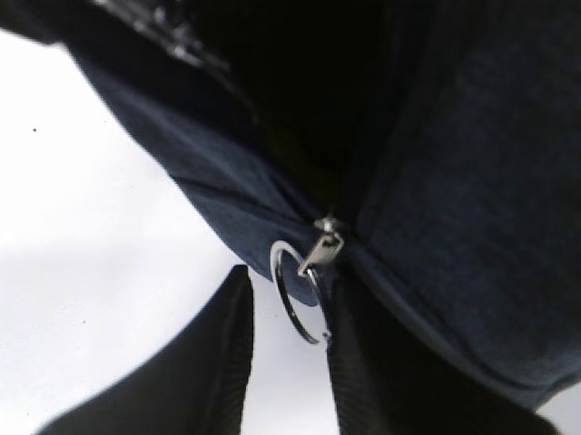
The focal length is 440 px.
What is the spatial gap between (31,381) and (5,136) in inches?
5.32

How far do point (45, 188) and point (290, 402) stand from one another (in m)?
0.165

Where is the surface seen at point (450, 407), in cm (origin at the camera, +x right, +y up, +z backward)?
(2.1, -2.8, -6.1)

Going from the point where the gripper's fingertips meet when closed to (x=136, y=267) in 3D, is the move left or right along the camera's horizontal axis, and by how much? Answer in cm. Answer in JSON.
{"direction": "left", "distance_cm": 7.3}

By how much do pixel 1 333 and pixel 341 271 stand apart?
0.186 meters

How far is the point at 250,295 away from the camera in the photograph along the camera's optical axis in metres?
0.107

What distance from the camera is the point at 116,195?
229 mm

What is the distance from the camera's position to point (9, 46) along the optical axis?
0.275 m

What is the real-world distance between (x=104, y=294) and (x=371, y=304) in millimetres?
159

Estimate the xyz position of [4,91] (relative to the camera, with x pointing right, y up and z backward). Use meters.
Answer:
(-0.169, 0.064, -0.264)

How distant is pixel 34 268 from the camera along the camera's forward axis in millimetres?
221

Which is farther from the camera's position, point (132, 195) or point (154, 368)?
point (132, 195)

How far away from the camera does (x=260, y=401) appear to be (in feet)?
0.608

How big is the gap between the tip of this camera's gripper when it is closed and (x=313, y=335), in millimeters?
78

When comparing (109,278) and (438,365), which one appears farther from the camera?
(109,278)

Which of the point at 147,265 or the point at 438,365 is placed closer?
the point at 438,365

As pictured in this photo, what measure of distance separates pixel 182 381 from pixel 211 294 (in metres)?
0.138

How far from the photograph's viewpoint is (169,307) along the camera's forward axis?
0.671ft

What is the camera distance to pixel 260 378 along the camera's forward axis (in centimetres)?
18.8

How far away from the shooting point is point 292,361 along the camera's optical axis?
18.9 centimetres

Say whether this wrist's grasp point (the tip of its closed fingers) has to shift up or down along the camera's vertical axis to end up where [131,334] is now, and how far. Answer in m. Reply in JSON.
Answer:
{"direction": "down", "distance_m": 0.035}

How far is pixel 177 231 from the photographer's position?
0.712 ft

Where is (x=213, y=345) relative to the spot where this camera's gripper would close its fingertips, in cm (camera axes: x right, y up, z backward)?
(-1.3, 0.0, 4.2)

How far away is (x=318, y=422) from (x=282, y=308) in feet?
0.155

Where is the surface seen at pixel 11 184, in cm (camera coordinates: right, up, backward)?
(-15.1, 0.9, -24.0)
